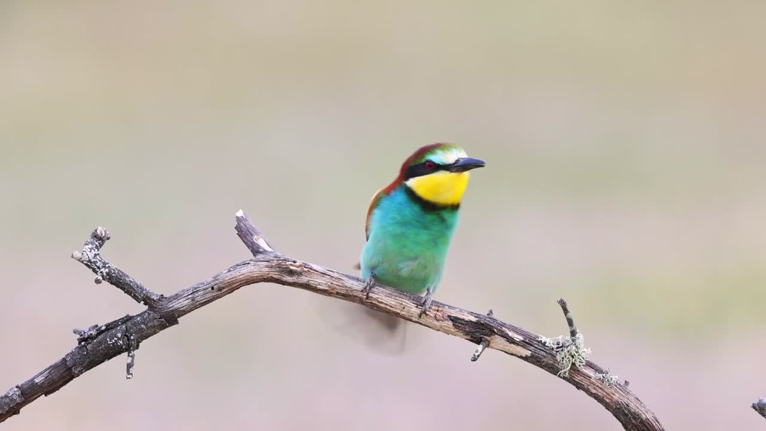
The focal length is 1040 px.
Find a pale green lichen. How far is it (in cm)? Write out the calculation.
Location: (568, 352)
Edges: (541, 335), (585, 363)
Span in the image = sqrt((585 - 541)^2 + (363 - 335)^2) = 52 px
Real span: about 3.7 cm
Distance = focal length * real span / span in the image = 1040 * 3.7 / 52 = 74.0 cm
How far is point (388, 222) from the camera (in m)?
0.85
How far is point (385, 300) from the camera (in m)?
0.78
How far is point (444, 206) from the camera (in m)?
0.84
